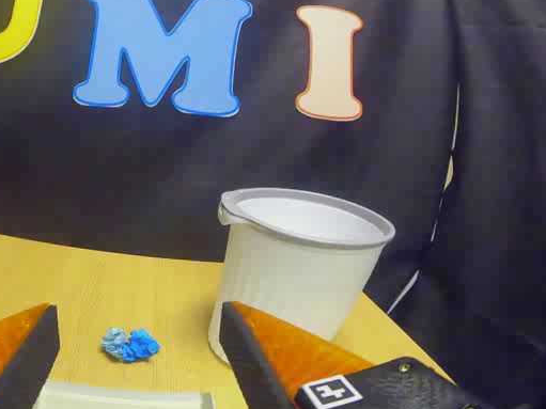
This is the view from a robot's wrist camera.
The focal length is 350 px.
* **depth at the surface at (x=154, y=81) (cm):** 47.5
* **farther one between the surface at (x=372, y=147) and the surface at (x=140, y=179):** surface at (x=372, y=147)
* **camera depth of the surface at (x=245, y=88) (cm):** 52.9
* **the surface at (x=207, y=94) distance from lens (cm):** 51.1
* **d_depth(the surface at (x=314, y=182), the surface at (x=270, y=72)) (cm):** 10.3
